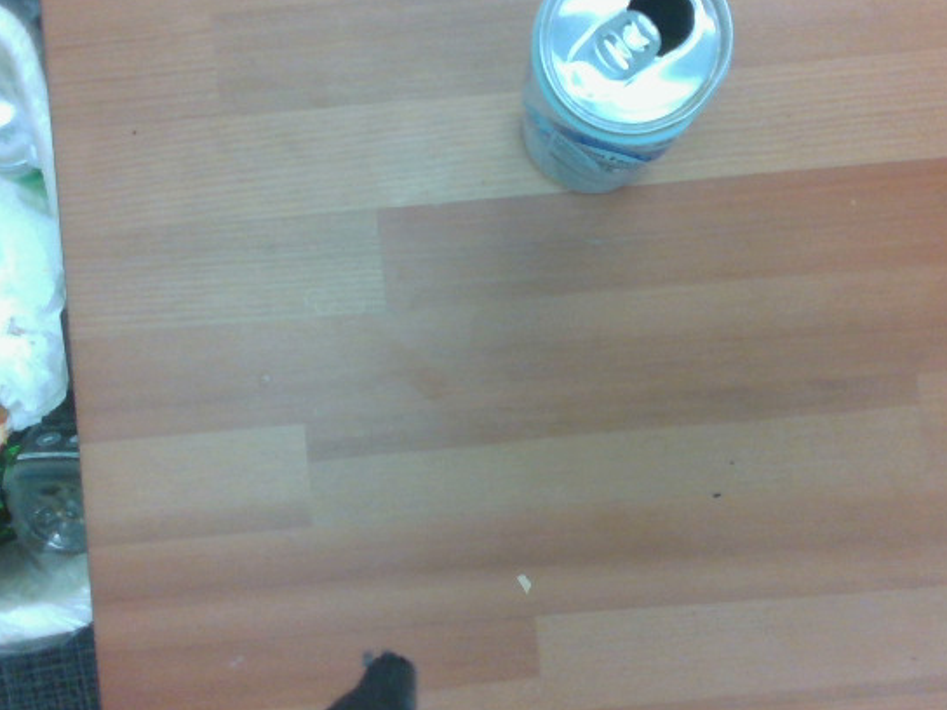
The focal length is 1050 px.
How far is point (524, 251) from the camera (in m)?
0.427
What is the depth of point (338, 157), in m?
0.428
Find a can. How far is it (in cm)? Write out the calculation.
Pixel: (632, 28)
Opposite edges: (541, 7), (692, 120)
Size in pixels = √((692 − 541)² + (120 − 7)²) = 189 px
Actual size ≈ 5.2 cm
Depth = focal length × actual size / size in pixels = 1050 × 5.2 / 189 = 28.9 cm
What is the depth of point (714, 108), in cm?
42.5
